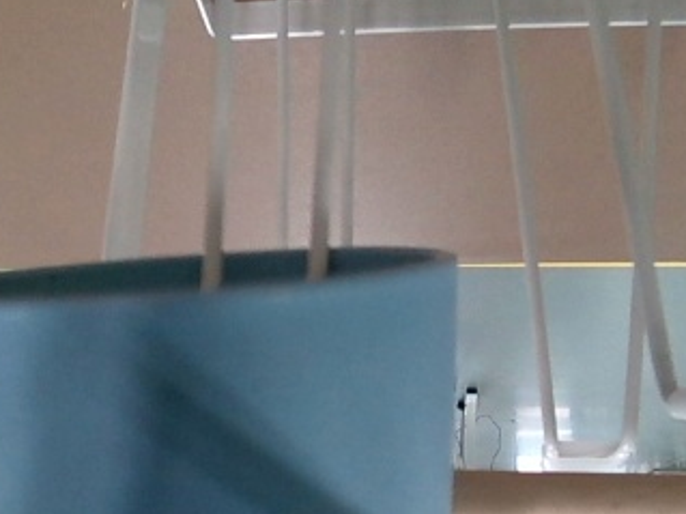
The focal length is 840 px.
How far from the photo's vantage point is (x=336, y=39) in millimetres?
281

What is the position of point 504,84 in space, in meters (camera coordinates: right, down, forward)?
(0.057, -0.060, 0.312)

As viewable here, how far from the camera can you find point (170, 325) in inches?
3.13

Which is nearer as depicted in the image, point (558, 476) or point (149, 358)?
point (149, 358)

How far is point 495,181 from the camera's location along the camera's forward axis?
0.41 metres

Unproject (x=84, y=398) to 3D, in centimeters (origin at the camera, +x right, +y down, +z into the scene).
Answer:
(-2.6, 1.4, 8.1)

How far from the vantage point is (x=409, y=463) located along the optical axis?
97mm

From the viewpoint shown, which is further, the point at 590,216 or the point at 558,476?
the point at 590,216

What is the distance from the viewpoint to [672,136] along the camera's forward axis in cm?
37.0

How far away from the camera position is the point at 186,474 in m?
0.08

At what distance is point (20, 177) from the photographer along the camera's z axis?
40.6cm

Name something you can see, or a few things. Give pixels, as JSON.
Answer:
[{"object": "white wire pegs", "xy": [330, 54]}]

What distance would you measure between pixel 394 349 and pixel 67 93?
0.28m

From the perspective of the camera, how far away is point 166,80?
1.074 ft

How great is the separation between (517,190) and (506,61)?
0.370ft

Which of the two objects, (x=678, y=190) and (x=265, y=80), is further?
(x=678, y=190)

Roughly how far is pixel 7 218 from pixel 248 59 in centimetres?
21.2
